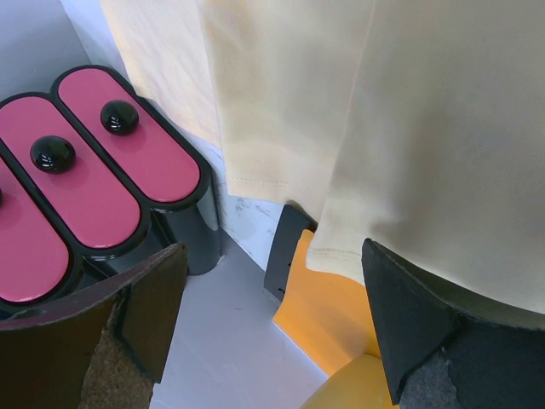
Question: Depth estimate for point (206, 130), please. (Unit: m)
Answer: 0.24 meters.

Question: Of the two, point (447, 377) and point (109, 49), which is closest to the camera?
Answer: Point (447, 377).

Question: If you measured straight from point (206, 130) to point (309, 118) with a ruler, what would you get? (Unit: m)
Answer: 0.12 meters.

